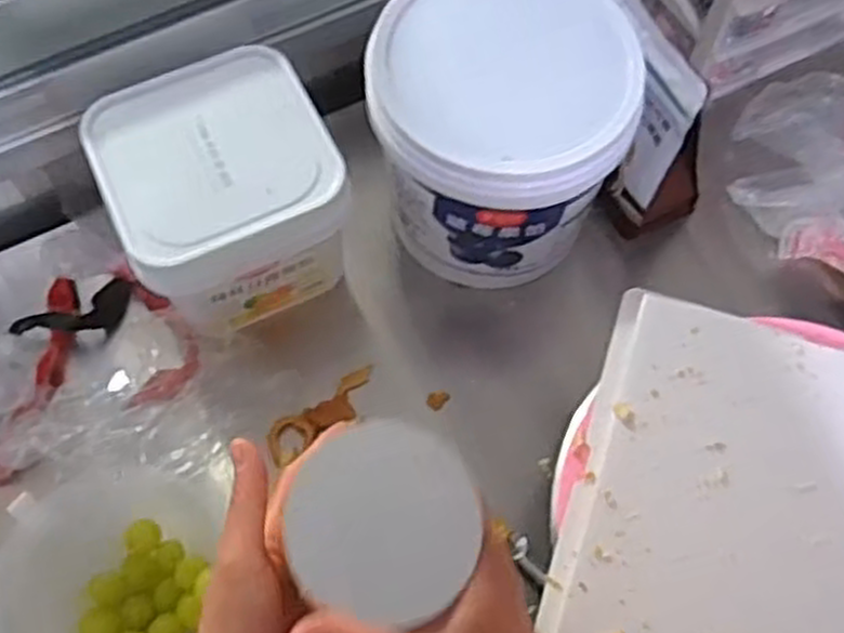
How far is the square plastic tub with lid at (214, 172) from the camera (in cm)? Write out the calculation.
Edge pixels: (177, 70), (274, 316)
Real span: about 21.0 cm
Span in pixels = sqrt((274 - 177)^2 + (316 - 70)^2) = 264 px
Focal length: about 870 px
Depth = focal length * real span / span in pixels = 870 * 21.0 / 264 = 69.2 cm
